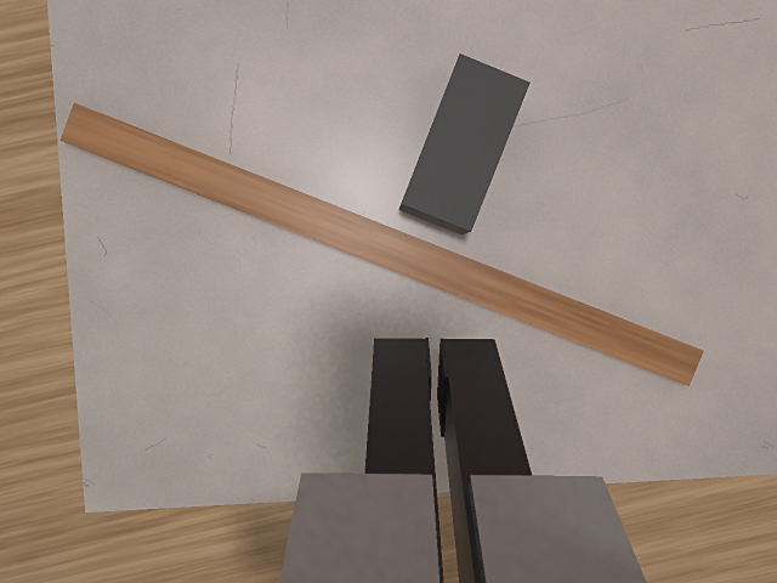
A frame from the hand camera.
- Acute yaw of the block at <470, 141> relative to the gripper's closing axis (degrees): 69°
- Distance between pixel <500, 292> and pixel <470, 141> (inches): 2.3 in
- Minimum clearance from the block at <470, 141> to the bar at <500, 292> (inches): 0.3 in
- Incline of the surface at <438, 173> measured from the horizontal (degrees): 0°
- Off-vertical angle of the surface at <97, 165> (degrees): 90°
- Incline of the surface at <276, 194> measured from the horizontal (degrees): 0°
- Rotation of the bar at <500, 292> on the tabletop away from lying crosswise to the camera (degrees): 21°
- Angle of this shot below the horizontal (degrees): 87°
